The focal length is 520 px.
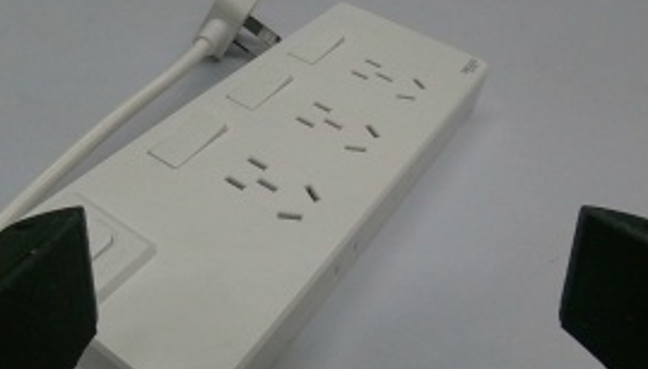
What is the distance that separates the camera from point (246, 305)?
0.147 meters

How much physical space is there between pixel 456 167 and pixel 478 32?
13.0cm

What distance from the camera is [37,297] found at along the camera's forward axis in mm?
74

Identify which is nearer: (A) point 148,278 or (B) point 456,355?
(A) point 148,278

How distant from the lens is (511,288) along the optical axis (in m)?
0.198

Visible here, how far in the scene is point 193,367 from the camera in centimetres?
13.1

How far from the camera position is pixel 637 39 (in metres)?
0.354

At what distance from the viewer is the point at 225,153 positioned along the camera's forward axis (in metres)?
0.190

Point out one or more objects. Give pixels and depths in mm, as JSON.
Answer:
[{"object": "white power strip", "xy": [290, 206], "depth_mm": 177}, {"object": "plug", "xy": [244, 15], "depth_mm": 254}]

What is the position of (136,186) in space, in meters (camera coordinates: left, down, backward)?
(0.063, 0.001, -0.172)

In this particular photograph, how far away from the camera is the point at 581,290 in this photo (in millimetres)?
93

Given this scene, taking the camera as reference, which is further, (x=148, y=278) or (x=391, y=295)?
(x=391, y=295)

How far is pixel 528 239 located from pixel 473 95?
2.93 inches

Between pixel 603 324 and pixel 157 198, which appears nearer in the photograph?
pixel 603 324

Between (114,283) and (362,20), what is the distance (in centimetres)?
18.7

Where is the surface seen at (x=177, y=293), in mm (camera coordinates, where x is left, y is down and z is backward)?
(42, 31, -146)

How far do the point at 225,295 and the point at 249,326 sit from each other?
0.041 feet

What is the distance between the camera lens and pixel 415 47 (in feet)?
0.859
